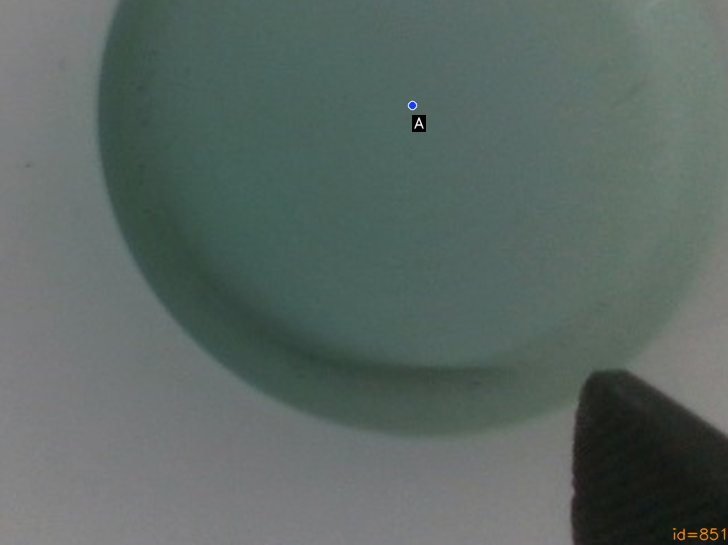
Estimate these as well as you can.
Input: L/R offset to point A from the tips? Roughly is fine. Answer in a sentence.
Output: I'd say 6 cm to the right.
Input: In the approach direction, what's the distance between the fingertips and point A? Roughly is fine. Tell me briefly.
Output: Approximately 22 cm.
